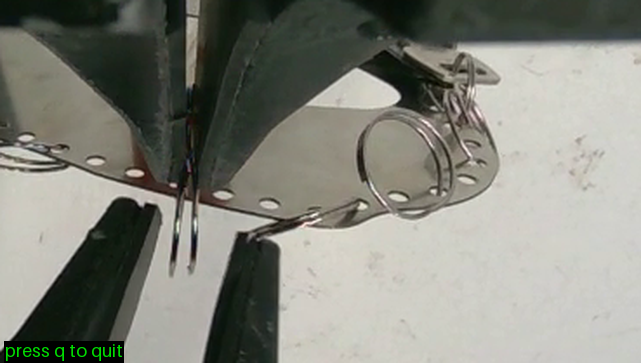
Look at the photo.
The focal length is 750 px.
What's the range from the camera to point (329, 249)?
0.449 metres.
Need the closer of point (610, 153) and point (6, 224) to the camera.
Point (6, 224).
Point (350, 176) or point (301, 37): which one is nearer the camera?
Point (301, 37).
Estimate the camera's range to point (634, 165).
0.477 metres.
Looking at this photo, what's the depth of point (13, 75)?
0.154 metres.
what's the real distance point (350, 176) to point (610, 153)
0.339 metres.
